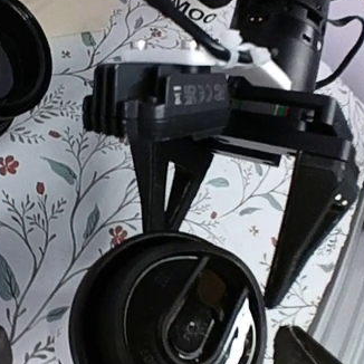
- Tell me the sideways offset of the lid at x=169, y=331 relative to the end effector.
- Right 0.4 inches.
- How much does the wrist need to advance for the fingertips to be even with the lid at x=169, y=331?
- 1.1 inches.
